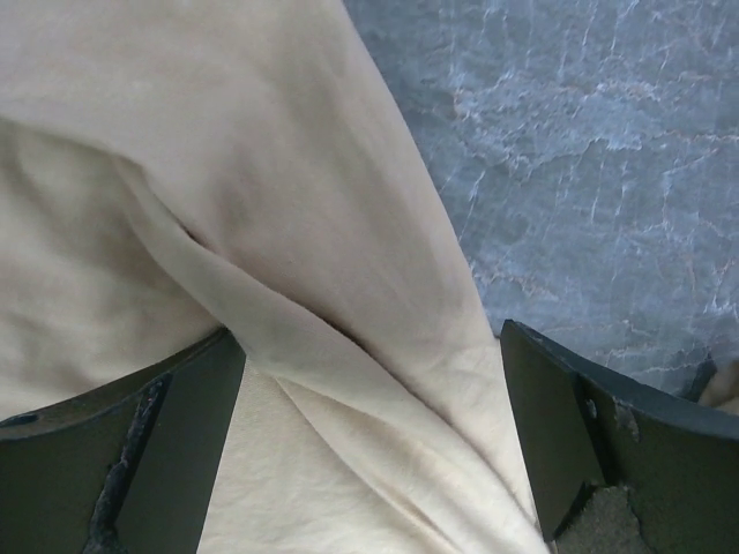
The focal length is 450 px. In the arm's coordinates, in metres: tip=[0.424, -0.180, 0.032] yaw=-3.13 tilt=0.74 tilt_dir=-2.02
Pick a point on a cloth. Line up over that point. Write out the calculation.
Cloth: at (211, 166)
Spot straight below the gripper: (357, 323)
Offset right in the image ≈ -0.044 m
Offset up in the image ≈ 0.055 m
Image right, in the arm's axes = (cos(yaw), sin(yaw)) = (cos(-3.13), sin(-3.13)) = (-1.000, -0.012)
Image up, in the arm's axes = (-sin(yaw), cos(yaw)) = (0.012, -1.000)
Move = offset right × image right + offset up × image up = -0.044 × (-1.000, -0.012) + 0.055 × (0.012, -1.000) = (0.045, -0.054) m
Goal = tip + move = (0.424, -0.180) + (0.045, -0.054) = (0.469, -0.234) m
Distance to move = √(0.045² + (-0.054)²) = 0.070 m
Lined up to begin with (within 0.02 m)? 0.070 ≥ 0.02, so no
